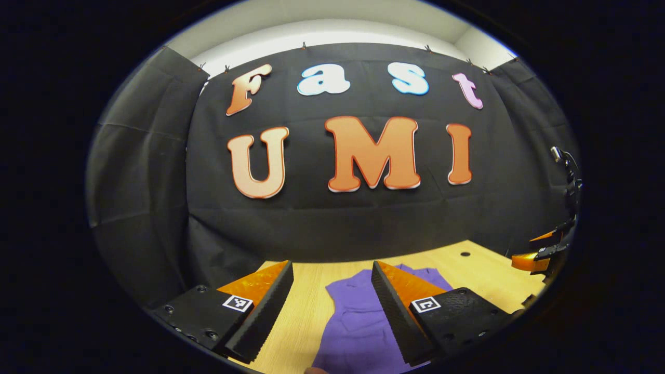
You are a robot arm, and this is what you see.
Out of pixel x=372, y=144 and pixel x=383, y=250, which is closer in?
pixel x=372, y=144
Would pixel x=276, y=214 be more than 60 inches from the camera in this shot? Answer yes or no.
no
What depth does the camera see pixel x=195, y=177 at? (Unit: inches)
27.8
how far away is pixel x=303, y=187 from the camera in this shot
(Unit: inches)
27.1
Along the viewing direction, how far away is pixel x=257, y=74? (Unit: inches)
24.4
How far back from the lens is pixel x=362, y=244? (Unit: inches)
28.8
